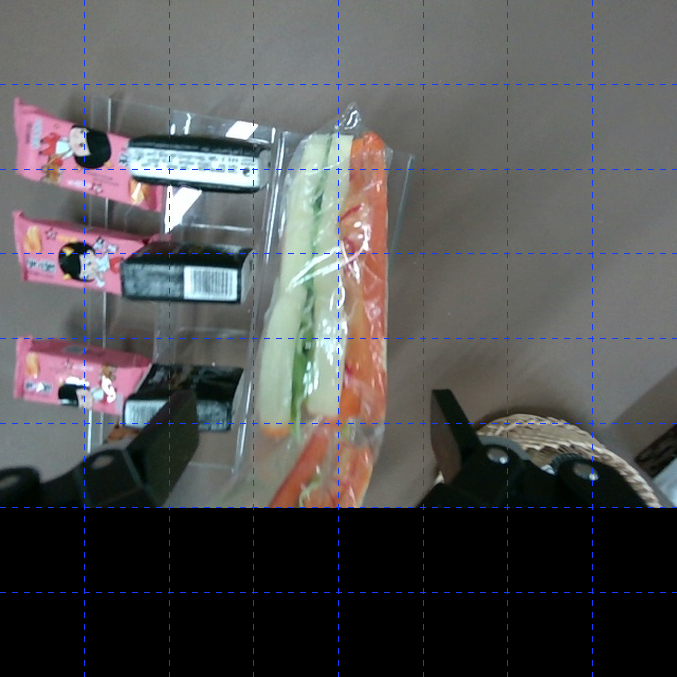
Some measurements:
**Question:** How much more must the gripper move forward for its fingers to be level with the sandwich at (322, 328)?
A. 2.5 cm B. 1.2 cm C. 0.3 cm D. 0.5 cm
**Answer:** A

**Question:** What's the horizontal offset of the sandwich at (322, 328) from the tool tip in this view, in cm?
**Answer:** 0.1 cm to the right.

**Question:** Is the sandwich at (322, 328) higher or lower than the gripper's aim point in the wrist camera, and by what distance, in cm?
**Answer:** 1.8 cm up.

